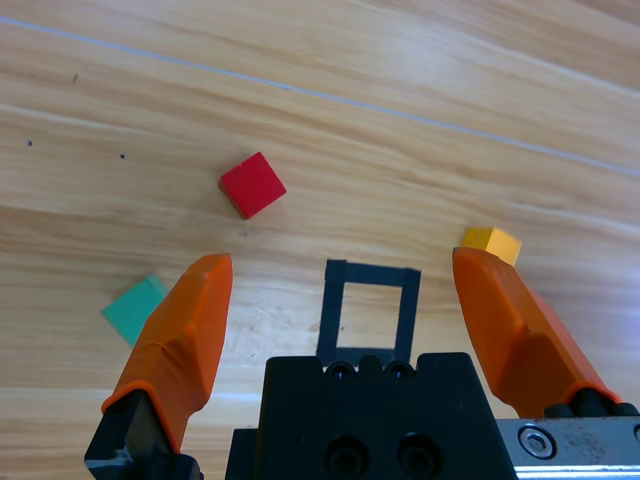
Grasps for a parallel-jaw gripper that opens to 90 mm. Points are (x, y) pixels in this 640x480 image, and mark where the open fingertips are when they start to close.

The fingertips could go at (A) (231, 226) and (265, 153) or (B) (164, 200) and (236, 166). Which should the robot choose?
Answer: A

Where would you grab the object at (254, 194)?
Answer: [[220, 210], [278, 170]]

